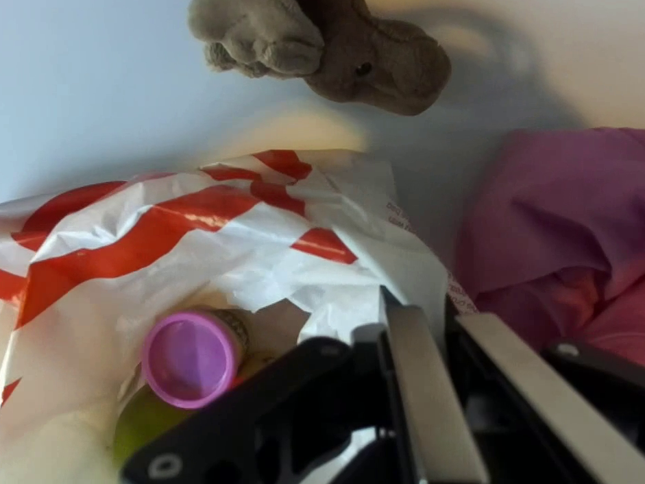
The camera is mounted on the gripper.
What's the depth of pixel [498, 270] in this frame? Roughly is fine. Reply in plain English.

Looks like 249 millimetres.

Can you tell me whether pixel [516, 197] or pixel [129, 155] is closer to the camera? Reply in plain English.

Looks like pixel [516, 197].

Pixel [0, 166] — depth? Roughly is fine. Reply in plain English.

Roughly 301 millimetres.

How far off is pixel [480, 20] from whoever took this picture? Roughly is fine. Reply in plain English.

Somewhere near 264 millimetres.

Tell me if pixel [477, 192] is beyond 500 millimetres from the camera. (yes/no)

no

